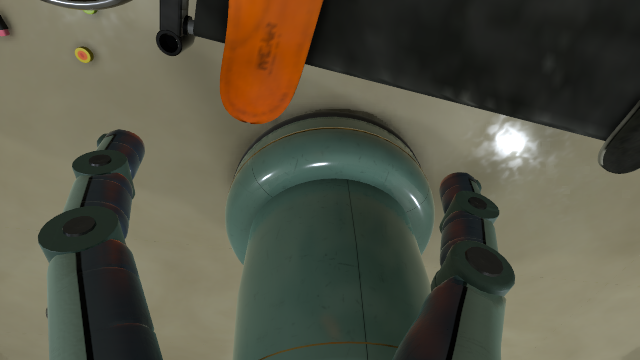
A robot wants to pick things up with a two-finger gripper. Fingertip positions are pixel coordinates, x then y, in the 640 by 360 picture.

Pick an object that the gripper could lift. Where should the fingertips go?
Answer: [[73, 40], [94, 67]]

